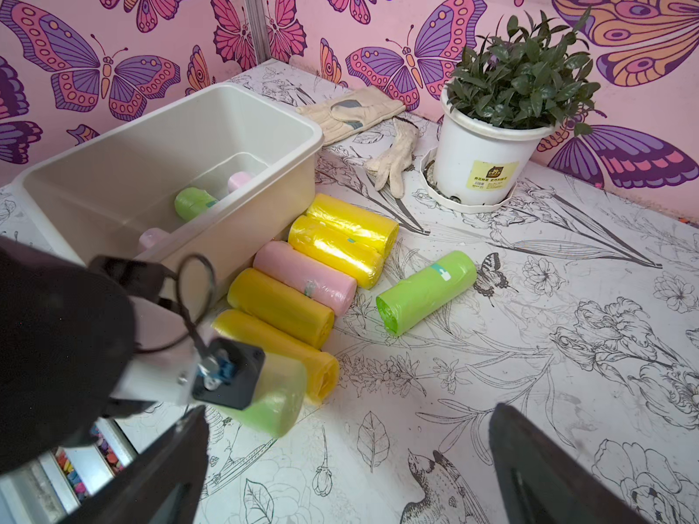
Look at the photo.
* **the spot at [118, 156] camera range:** 371 mm
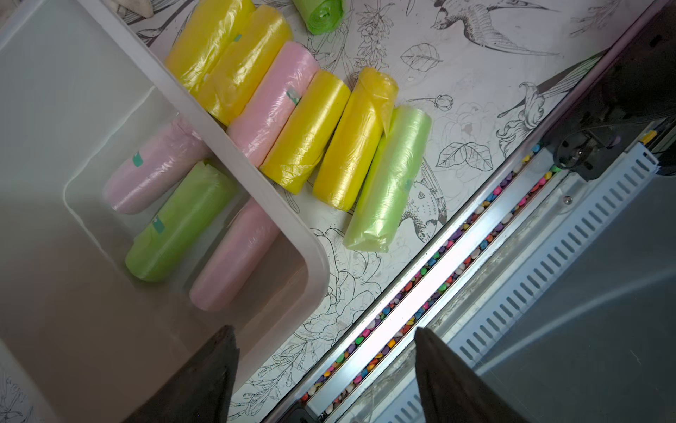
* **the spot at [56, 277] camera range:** 222 mm
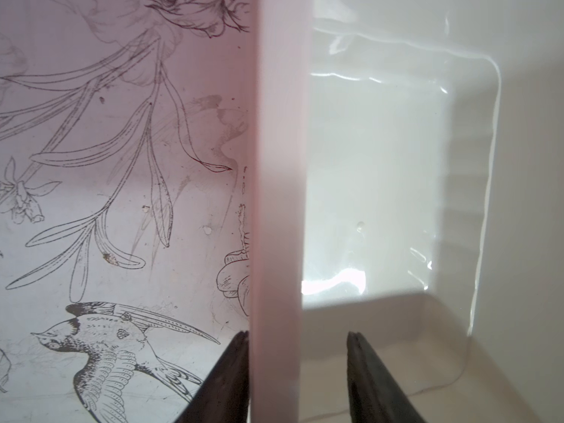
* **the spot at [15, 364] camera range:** 188 mm
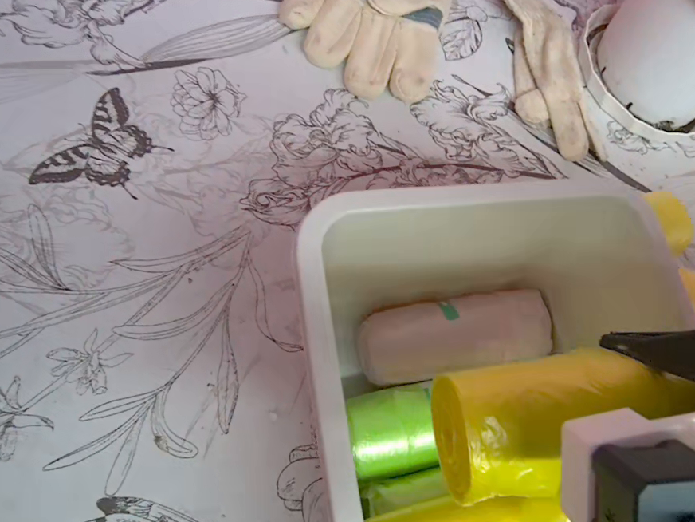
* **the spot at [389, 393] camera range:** 338 mm
